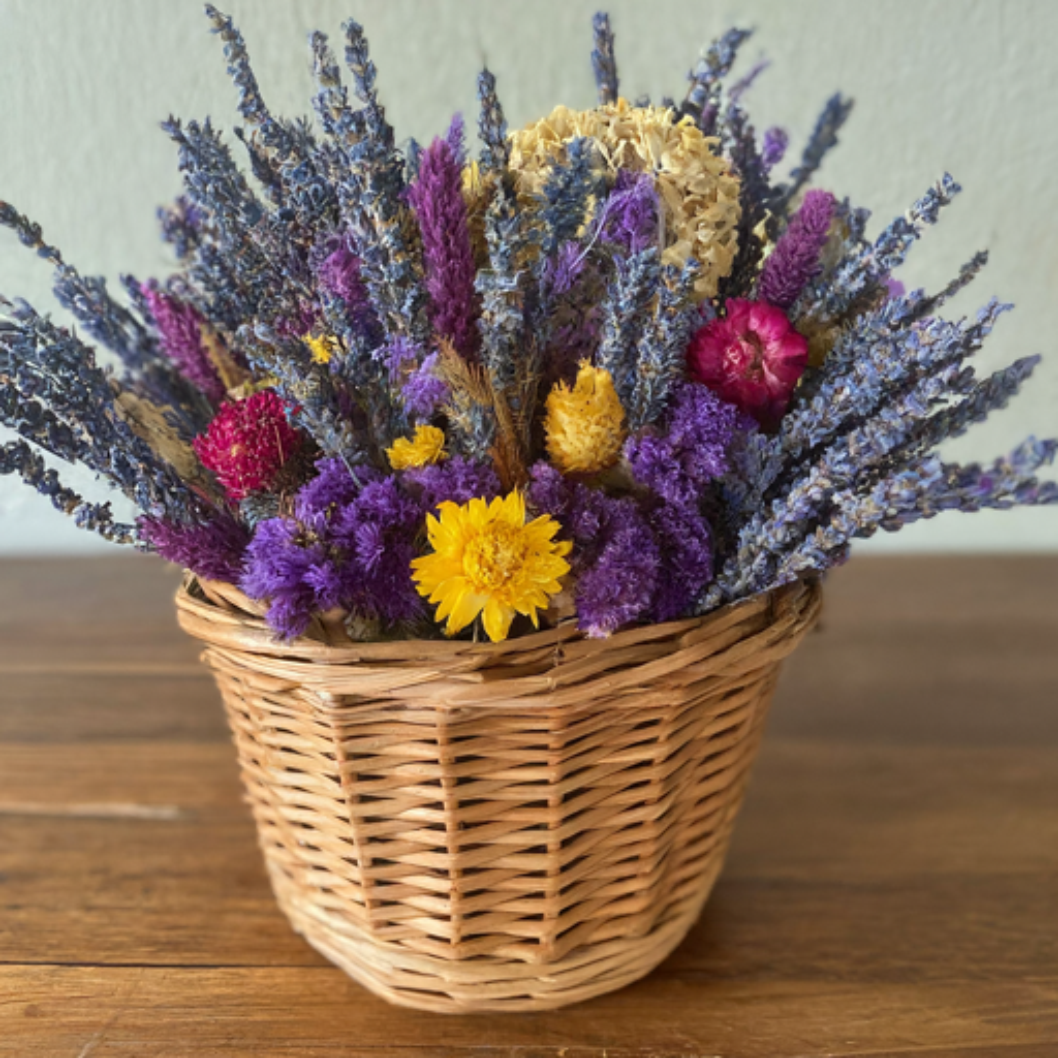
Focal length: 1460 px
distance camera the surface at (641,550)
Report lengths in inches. About 15.7in from the camera.
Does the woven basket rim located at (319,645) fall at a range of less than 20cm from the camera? no
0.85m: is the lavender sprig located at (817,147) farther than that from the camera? no
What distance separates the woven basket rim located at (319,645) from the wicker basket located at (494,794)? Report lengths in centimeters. Roughly 7.0cm in a straight line.
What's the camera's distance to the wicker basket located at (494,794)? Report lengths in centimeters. It's roughly 42.5cm from the lens.
